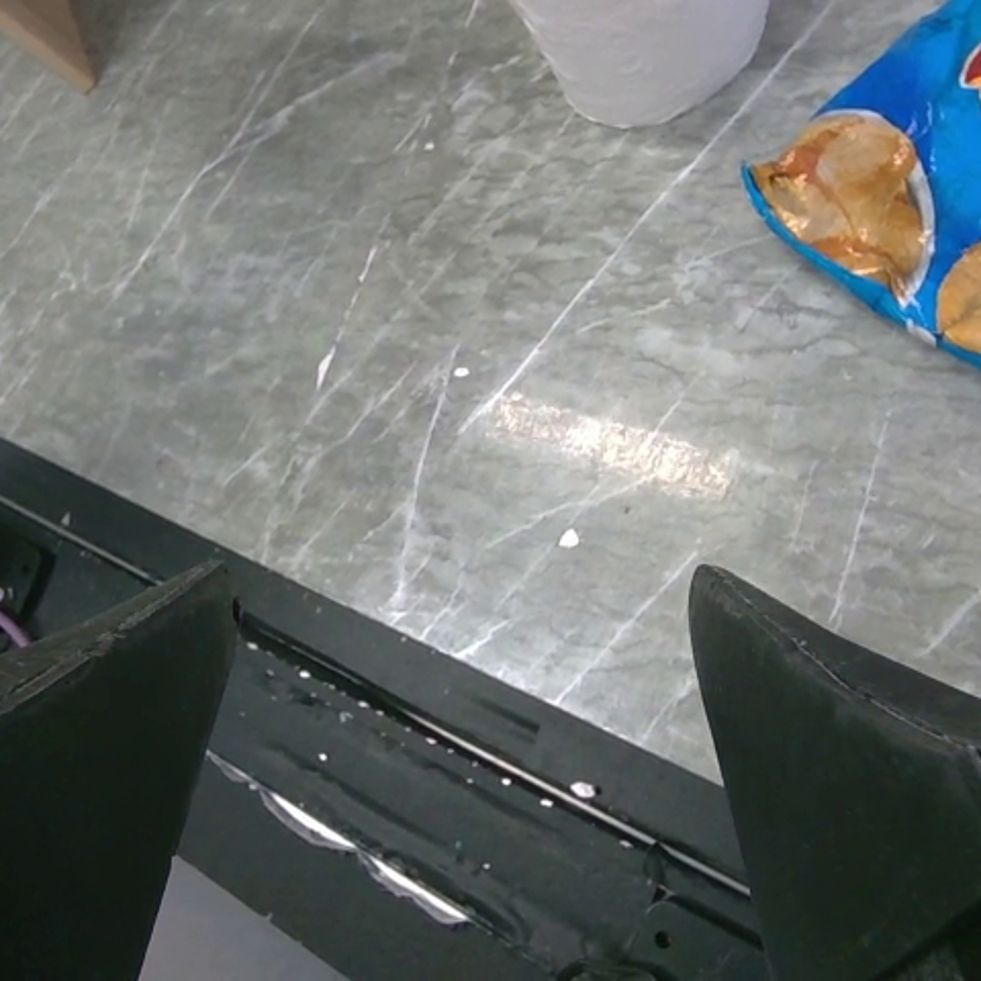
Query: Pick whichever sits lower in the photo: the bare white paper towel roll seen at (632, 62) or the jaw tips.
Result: the jaw tips
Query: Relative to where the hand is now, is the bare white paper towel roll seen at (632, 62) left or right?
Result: right
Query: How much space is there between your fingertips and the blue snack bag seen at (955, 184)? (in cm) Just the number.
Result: 28.0
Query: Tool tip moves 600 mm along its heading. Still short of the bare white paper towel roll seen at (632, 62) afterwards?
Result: no
